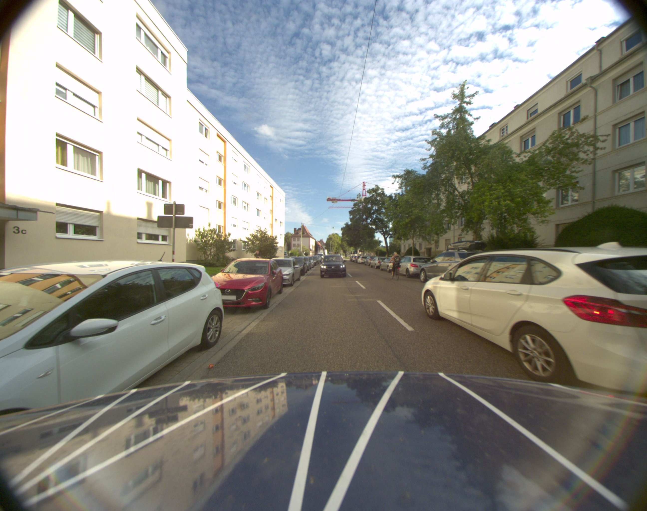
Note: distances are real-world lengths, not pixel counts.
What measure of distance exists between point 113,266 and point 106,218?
92.9 inches

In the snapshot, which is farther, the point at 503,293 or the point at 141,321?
the point at 503,293

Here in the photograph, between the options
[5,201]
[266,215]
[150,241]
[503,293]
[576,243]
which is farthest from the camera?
[266,215]

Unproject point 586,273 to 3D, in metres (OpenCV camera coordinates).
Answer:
(2.53, 0.15, 2.19)

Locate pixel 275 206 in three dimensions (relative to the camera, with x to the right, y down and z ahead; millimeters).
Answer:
(-9980, -10307, 45776)

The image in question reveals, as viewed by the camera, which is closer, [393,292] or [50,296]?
[50,296]

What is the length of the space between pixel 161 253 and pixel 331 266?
1098 centimetres

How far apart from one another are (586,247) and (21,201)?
76.7 ft

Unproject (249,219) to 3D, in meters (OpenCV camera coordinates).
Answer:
(-11.04, -5.65, 33.59)

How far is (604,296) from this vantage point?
2.01 meters

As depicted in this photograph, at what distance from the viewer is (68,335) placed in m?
1.76

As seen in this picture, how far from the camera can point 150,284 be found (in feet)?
9.24

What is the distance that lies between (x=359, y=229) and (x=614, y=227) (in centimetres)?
3439

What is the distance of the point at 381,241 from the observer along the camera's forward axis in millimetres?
48730

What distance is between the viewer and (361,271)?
22.1m

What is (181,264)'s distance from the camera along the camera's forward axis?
52.4ft

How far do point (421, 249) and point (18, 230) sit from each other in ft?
160

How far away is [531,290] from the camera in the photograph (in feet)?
8.91

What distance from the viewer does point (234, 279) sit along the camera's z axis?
21.9 feet

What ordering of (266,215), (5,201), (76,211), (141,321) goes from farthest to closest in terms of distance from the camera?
(266,215) > (76,211) > (5,201) > (141,321)

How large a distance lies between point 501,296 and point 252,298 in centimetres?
529

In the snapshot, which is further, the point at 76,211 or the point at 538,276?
the point at 76,211

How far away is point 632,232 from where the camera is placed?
9.99m
